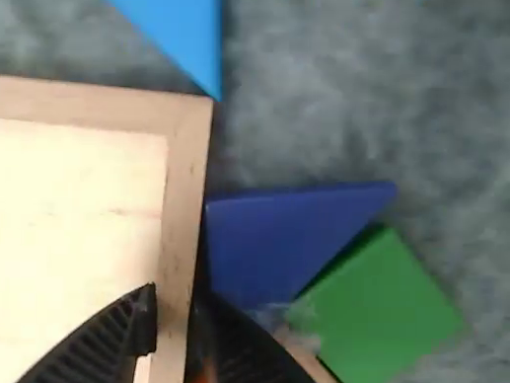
Measure the width of the green square from the image. (Unit: inches)
1.4 inches
dist the dark blue triangle seen at (271, 240) to the wooden tray seen at (46, 197)? (Unit: inches)
2.4 inches
Tell me how far into the scene the green square sits, measured from the camera. (Unit: inches)
4.6 inches
